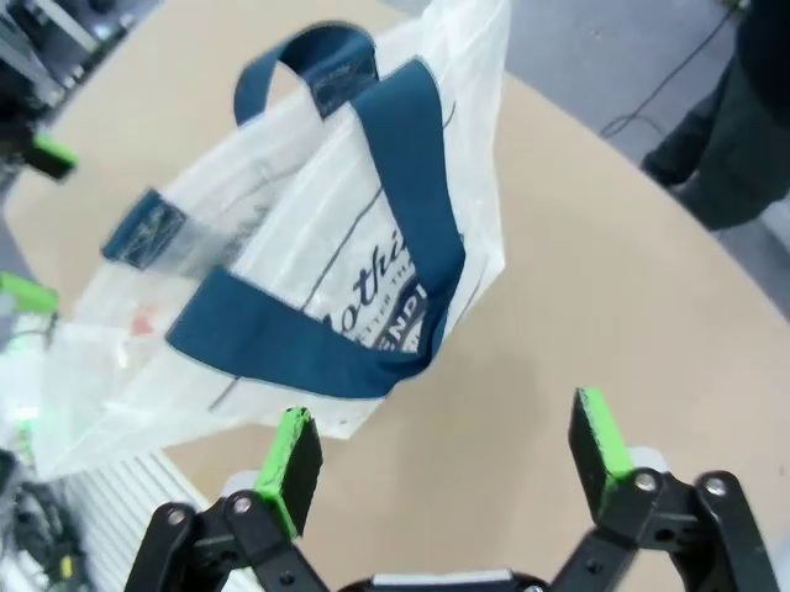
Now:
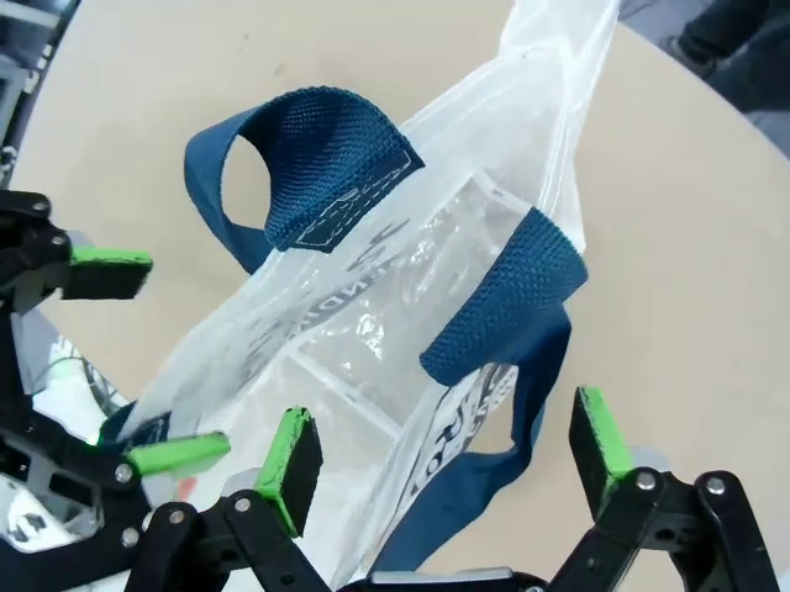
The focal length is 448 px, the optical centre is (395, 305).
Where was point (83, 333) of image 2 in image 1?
[61, 286]
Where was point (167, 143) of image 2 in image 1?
[184, 141]
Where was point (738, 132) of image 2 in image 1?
[642, 191]
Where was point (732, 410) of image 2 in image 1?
[639, 428]
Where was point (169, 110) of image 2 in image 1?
[192, 117]
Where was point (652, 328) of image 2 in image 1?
[558, 340]
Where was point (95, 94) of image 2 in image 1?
[134, 92]
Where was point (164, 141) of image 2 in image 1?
[182, 139]
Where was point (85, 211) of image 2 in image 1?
[97, 182]
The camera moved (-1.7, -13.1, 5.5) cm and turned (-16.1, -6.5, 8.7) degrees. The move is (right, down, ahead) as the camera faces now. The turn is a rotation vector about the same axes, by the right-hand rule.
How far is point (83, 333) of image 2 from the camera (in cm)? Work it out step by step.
Same point in image 1: (61, 286)
Lens distortion: too large to triangulate
Depth ≈ 44.0 cm
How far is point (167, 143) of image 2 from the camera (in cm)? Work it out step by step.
Same point in image 1: (184, 141)
Lens distortion: too large to triangulate
Depth ≈ 38.4 cm
